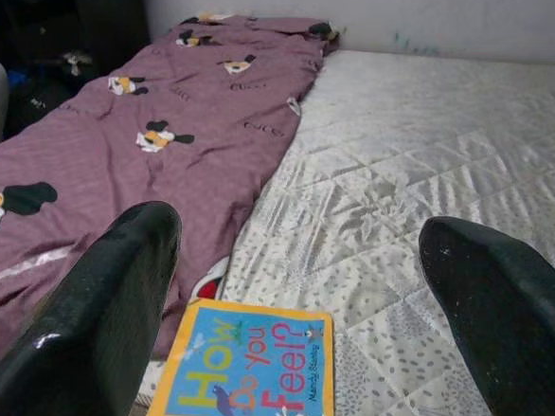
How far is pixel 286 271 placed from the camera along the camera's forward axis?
571 millimetres

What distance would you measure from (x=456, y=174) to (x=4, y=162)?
928 mm

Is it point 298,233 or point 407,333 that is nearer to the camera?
point 407,333

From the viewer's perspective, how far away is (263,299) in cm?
53.2

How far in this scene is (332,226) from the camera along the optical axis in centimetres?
64.9

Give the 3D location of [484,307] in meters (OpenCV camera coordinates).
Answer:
(0.040, 0.019, 0.075)

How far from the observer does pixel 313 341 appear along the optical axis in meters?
0.474

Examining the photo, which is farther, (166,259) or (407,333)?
(407,333)

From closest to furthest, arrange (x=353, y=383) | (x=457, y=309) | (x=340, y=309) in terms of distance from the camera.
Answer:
(x=457, y=309)
(x=353, y=383)
(x=340, y=309)

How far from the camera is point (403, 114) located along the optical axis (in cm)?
98.6

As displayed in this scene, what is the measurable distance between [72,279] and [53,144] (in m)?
0.923

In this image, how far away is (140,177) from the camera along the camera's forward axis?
2.387 feet

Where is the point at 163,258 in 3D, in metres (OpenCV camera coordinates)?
(-0.027, 0.012, 0.090)

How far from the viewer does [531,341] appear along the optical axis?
0.062m

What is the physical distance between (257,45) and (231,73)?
0.239 m

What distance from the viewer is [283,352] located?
0.461m

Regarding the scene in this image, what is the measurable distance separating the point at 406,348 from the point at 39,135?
889 mm
